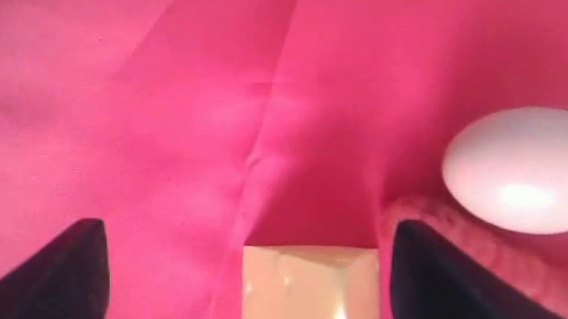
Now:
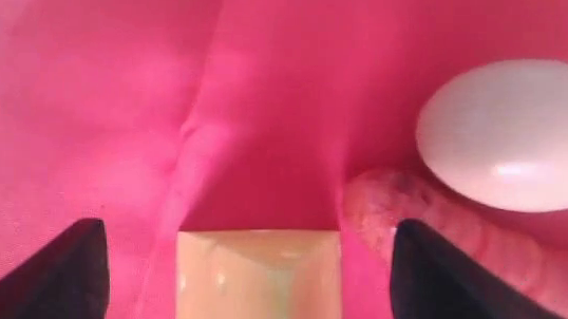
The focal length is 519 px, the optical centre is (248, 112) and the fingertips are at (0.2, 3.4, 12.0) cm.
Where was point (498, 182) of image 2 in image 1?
[510, 207]
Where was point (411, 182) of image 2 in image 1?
[438, 206]
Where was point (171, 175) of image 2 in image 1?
[239, 198]
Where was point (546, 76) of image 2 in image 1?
[551, 120]
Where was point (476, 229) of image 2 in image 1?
[492, 248]
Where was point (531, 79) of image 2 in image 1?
[541, 122]
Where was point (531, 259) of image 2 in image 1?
[537, 274]
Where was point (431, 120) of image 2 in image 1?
[454, 155]
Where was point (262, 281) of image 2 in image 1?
[323, 278]
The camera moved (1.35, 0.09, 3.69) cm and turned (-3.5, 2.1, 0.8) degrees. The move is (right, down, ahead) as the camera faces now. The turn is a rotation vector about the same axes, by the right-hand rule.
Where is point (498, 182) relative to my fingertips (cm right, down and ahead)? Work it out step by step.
Match in image 1: (510, 207)
Lens distortion: small
With the camera's turn undone = (510, 207) rotated by (3.5, -2.1, -0.8) degrees = (485, 170)
Shift in x = 485 - 498 = -13 px
Pixels from centre = 485 - 248 = 237 px
Depth = (focal length · move right - pixels from centre · move ahead) / shift = (519 · 1.35 - 237 · 3.69) / (-13) = (700.65 - 874.53) / (-13) = -173.88 / (-13) = 13.4 cm
Right of the camera = (x - centre x) · depth / focal length = (498 - 248) · 13.4 / 519 = 6.5 cm
Down from the camera = (y - centre y) · depth / focal length = (182 - 112) · 13.4 / 519 = 1.8 cm
From the fingertips = (right, down, depth) - fingertips = (6.5, 1.8, 13.4) - (0.2, 3.4, 12.0) = (6.3, -1.6, 1.4) cm
Would the fingertips close on that exact spot? no
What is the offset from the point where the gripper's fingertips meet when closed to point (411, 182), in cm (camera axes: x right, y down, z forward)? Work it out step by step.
Match in image 1: (438, 206)
Lens distortion: small
With the camera's turn undone = (438, 206) rotated by (3.5, -2.1, -0.8) degrees = (416, 170)
Shift in y = 170 - 182 = -12 px
Pixels from centre = 170 - 112 = 58 px
Depth = (focal length · move down - pixels from centre · move ahead) / shift = (519 · 0.09 - 58 · 3.69) / (-12) = (46.71 - 214.02) / (-12) = -167.31 / (-12) = 13.9 cm
Right of the camera = (x - centre x) · depth / focal length = (411 - 248) · 13.9 / 519 = 4.4 cm
Down from the camera = (y - centre y) · depth / focal length = (182 - 112) · 13.9 / 519 = 1.9 cm
From the fingertips = (right, down, depth) - fingertips = (4.4, 1.9, 13.9) - (0.2, 3.4, 12.0) = (4.2, -1.5, 1.9) cm
Would the fingertips close on that exact spot? no
